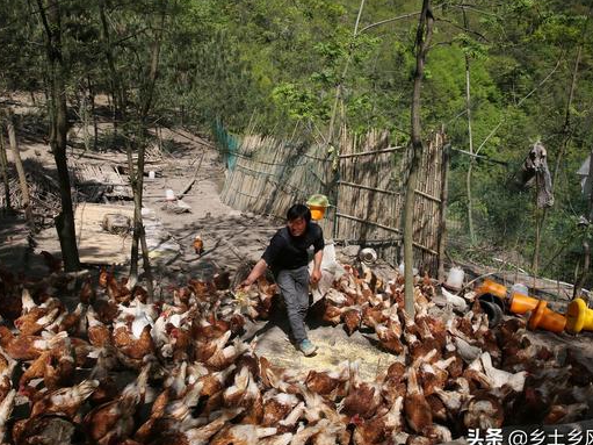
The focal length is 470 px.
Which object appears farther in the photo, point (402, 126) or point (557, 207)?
point (402, 126)

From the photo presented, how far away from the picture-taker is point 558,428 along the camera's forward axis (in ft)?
10.6

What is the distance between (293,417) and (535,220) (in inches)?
285

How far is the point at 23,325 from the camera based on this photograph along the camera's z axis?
3.81m

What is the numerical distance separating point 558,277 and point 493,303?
3.69 meters

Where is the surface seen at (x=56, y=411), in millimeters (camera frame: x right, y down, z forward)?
(-1424, 1121, 2746)

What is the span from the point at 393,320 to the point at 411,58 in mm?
22251

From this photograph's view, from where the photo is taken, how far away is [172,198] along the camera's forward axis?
12.6m

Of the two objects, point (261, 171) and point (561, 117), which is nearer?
point (261, 171)

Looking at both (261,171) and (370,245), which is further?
(261,171)

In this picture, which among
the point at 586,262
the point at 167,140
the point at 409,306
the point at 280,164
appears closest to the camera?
the point at 409,306

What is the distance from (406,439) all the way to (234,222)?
8.54 meters

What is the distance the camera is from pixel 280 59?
23340mm

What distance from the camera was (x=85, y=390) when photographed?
9.37 feet

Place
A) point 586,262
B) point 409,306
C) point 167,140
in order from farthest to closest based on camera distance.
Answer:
point 167,140, point 586,262, point 409,306

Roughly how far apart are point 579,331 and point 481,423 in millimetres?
3448

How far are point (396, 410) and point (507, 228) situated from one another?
7.33 meters

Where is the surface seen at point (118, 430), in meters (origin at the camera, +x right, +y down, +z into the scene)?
(-1.00, 1.16, 2.61)

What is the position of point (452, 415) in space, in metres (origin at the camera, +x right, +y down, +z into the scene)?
(1.13, 1.40, 3.45)

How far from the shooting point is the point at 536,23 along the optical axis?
821 centimetres

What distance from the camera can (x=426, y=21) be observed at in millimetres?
4539

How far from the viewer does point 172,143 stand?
2200cm

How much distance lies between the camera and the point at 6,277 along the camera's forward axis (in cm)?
478
